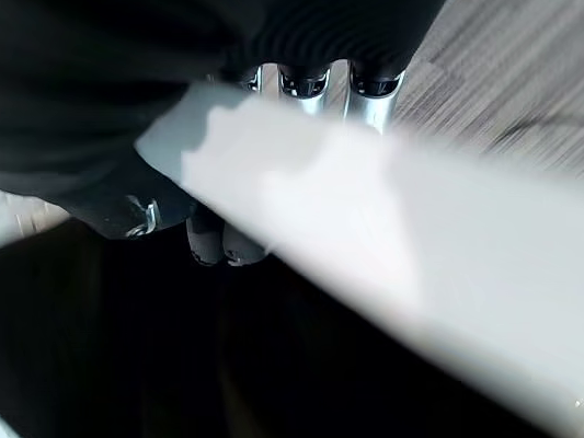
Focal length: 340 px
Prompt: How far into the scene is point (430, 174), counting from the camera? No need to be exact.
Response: 59 millimetres

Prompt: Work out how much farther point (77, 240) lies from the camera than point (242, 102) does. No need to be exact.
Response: 63 millimetres

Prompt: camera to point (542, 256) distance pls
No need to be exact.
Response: 57 millimetres

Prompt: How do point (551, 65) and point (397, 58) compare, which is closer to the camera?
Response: Point (397, 58)

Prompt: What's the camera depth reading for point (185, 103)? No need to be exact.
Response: 67 millimetres

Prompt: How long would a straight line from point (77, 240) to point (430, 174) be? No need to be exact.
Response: 127 millimetres

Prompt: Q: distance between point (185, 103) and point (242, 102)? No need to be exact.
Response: 11 millimetres

